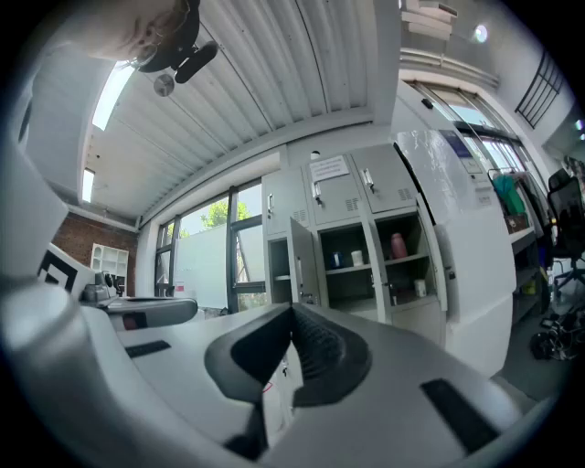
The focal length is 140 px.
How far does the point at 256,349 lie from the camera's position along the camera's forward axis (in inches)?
2.60

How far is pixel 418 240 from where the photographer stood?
0.649 m

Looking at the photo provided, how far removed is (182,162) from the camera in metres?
1.627

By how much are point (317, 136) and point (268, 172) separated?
0.854 meters

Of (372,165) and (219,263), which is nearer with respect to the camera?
(372,165)

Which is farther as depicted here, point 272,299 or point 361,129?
point 361,129

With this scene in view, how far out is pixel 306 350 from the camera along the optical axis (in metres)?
0.083

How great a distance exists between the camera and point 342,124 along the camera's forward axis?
136.9 cm

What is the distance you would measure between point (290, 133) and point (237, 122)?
676 mm

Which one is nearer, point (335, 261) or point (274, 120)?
point (335, 261)

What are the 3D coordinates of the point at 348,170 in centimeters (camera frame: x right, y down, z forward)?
(31.3, -37.7, 73.2)

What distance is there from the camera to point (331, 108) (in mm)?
1310

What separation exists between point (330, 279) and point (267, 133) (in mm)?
1888

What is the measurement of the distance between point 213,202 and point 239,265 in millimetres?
1330

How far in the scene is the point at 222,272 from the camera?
1.788 meters

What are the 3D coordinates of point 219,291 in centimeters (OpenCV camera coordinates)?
(-106.6, 79.7, 173.2)

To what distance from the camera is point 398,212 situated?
0.594 m

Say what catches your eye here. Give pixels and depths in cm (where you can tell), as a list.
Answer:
- ajar door (301, 260): 50.2 cm
- white door (456, 228)
